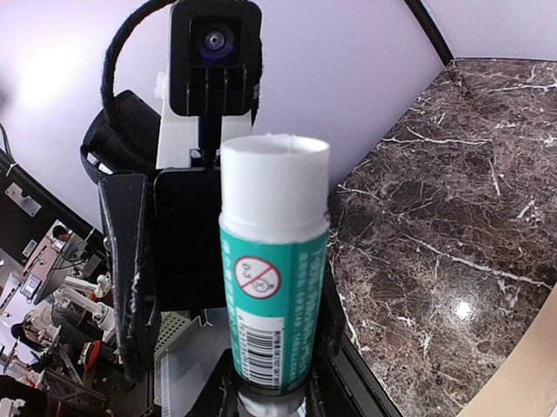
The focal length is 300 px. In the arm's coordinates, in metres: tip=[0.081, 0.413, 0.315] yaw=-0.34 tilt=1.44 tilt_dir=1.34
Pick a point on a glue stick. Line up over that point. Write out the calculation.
Glue stick: pixel (275, 223)
Where the gripper would land: (271, 360)
Offset right in the image ≈ 0.041 m
Offset up in the image ≈ -0.002 m
Image right, in the arm's axes = (cos(yaw), sin(yaw)) = (cos(-0.34), sin(-0.34)) = (0.943, -0.333)
Image up, in the arm's axes = (-sin(yaw), cos(yaw)) = (0.333, 0.943)
Move = offset right · image right + offset up · image up = 0.041 · (0.943, -0.333) + (-0.002) · (0.333, 0.943) = (0.038, -0.016) m
Goal = tip + move = (0.081, 0.413) + (0.038, -0.016) = (0.119, 0.397) m
Length of the move = √(0.038² + (-0.016)²) = 0.041 m
Already lined up (within 0.02 m)? 0.041 ≥ 0.02, so no
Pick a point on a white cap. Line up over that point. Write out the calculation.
White cap: pixel (275, 174)
Where the gripper would land: (271, 360)
Offset right in the image ≈ 0.047 m
Offset up in the image ≈ 0.001 m
Image right, in the arm's axes = (cos(yaw), sin(yaw)) = (cos(-0.34), sin(-0.34)) = (0.943, -0.333)
Image up, in the arm's axes = (-sin(yaw), cos(yaw)) = (0.333, 0.943)
Move = offset right · image right + offset up · image up = 0.047 · (0.943, -0.333) + 0.001 · (0.333, 0.943) = (0.045, -0.015) m
Goal = tip + move = (0.081, 0.413) + (0.045, -0.015) = (0.126, 0.398) m
Length of the move = √(0.045² + (-0.015)²) = 0.047 m
Already lined up (within 0.02 m)? 0.047 ≥ 0.02, so no
